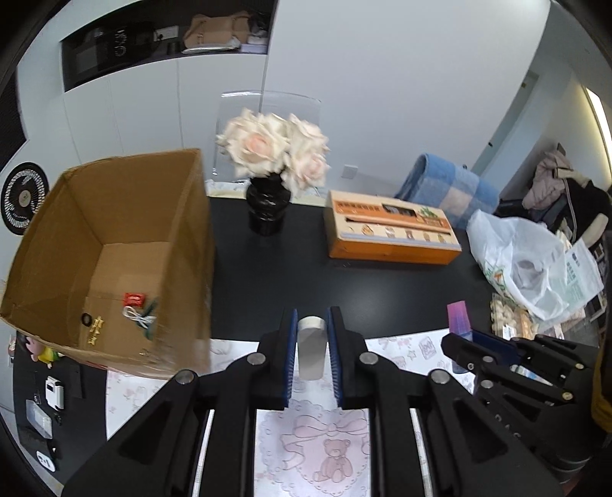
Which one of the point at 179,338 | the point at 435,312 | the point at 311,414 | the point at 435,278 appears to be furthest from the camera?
the point at 435,278

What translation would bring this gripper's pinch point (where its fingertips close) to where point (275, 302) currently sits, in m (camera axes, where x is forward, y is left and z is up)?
(0.280, 0.064, -0.054)

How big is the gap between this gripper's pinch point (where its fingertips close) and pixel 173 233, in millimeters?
154

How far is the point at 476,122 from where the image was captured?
1.031 m

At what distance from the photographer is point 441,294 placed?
497 millimetres

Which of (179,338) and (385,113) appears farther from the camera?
(385,113)

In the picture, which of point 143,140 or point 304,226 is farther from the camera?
point 143,140

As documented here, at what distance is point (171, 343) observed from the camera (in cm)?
16.8

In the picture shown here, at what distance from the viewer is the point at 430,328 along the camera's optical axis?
1.440ft

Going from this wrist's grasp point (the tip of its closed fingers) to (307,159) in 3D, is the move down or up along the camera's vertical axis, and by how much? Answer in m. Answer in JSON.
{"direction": "up", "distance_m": 0.172}

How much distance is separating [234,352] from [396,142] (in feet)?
4.286

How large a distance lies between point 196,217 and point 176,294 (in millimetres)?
115

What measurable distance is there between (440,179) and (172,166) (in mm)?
787

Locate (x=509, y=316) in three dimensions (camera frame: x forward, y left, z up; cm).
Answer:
(47.9, -56.7, -18.2)

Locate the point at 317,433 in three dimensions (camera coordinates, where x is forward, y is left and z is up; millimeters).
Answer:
(290, -9, -283)

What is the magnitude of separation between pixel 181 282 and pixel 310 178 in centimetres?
23.1

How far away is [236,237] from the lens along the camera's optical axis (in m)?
0.473

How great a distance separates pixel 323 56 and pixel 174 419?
1.173 meters

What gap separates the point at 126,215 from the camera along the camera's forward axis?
331 millimetres

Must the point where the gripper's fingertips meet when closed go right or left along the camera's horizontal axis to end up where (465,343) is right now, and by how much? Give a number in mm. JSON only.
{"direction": "right", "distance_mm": 104}

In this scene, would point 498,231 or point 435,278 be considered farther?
point 498,231

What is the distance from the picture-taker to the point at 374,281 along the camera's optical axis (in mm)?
480

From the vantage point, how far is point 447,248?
19.51 inches

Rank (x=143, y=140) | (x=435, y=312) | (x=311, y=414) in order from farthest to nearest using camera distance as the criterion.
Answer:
(x=143, y=140) > (x=435, y=312) > (x=311, y=414)

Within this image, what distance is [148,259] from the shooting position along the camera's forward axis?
382 mm

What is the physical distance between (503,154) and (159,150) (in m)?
3.278

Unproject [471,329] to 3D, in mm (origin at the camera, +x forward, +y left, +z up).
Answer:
(143, -121, -59)
